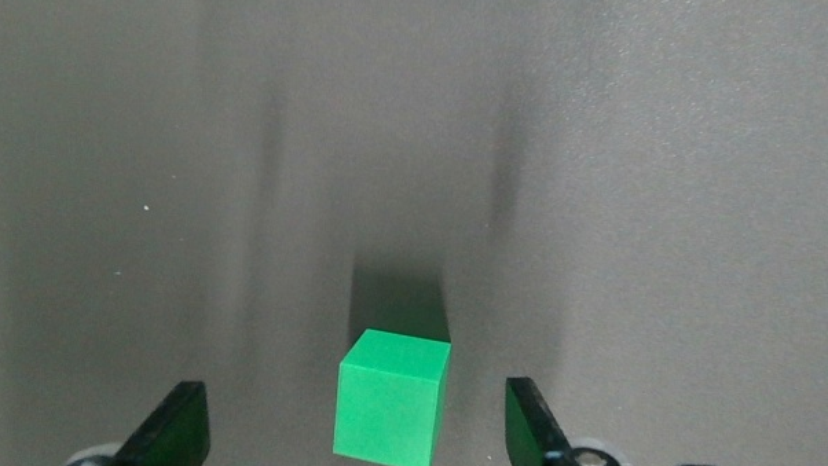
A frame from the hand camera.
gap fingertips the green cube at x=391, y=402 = 2 cm
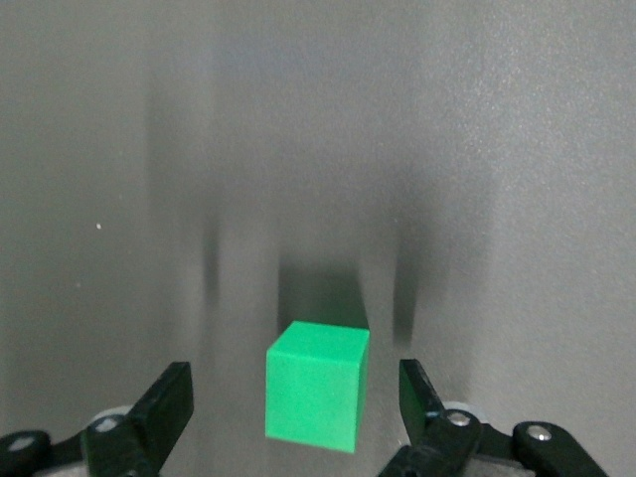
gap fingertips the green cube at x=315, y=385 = 3 cm
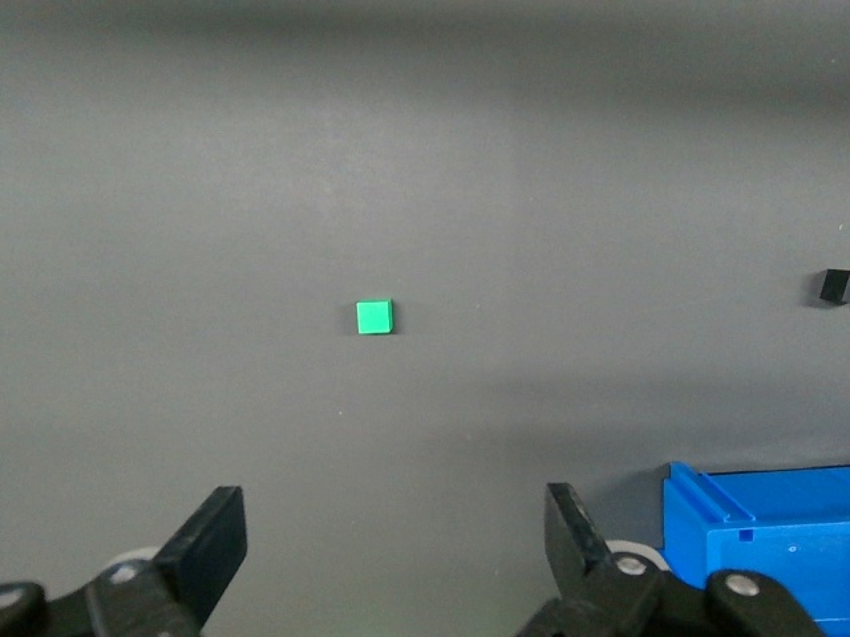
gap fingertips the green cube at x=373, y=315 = 42 cm
